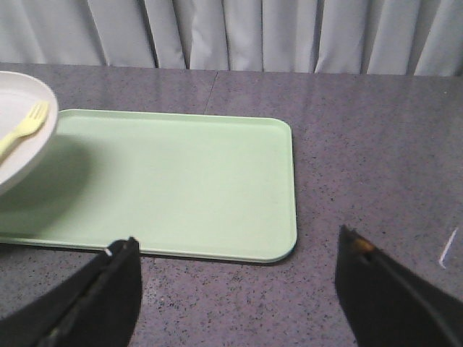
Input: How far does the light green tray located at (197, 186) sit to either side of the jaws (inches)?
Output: Left 1.8 inches
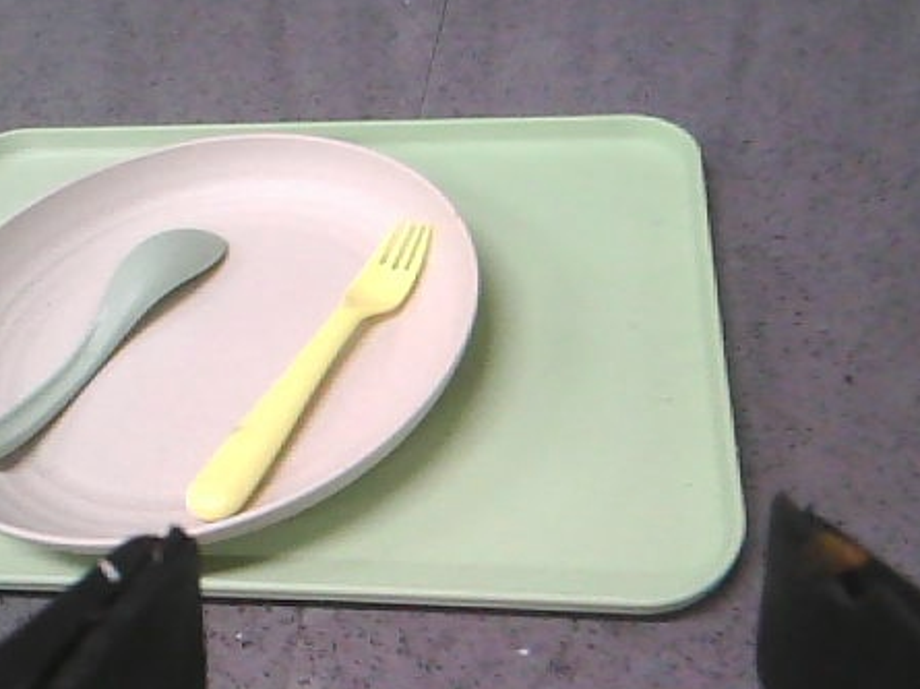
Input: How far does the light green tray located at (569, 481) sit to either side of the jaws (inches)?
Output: Right 1.4 inches
